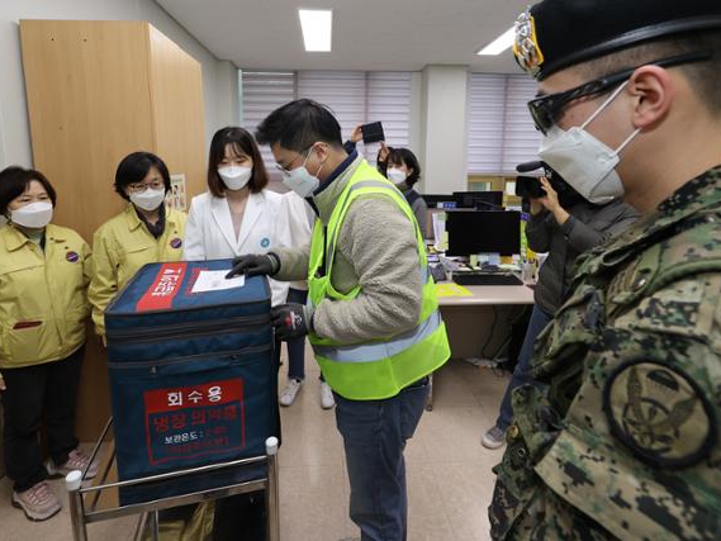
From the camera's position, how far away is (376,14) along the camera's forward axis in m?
4.27

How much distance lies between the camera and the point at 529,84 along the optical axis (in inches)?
280

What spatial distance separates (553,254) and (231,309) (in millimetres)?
1673

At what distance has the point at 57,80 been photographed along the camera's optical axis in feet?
7.16

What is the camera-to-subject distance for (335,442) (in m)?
2.52

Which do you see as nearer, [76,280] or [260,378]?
[260,378]

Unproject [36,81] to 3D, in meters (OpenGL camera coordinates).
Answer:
(-1.51, 0.88, -2.17)

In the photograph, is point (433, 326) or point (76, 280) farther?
point (76, 280)

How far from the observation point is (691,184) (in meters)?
0.59

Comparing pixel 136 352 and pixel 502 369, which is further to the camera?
pixel 502 369

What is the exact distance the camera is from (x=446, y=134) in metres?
6.58

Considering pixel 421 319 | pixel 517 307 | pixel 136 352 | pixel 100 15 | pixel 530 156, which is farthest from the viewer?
pixel 530 156

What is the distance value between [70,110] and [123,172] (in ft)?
1.61

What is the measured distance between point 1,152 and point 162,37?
3.11ft

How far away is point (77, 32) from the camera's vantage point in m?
2.15

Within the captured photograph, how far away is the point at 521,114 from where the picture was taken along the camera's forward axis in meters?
7.27

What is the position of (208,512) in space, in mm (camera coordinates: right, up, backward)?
(-477, -758, -1471)

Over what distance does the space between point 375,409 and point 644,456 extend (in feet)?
2.88

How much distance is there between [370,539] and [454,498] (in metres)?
0.80

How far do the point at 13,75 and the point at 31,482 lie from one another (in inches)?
71.9

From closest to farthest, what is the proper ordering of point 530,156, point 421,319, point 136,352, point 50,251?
point 136,352, point 421,319, point 50,251, point 530,156

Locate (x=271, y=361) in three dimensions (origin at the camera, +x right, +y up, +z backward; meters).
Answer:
(-0.20, -0.20, -1.05)

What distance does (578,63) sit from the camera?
658mm
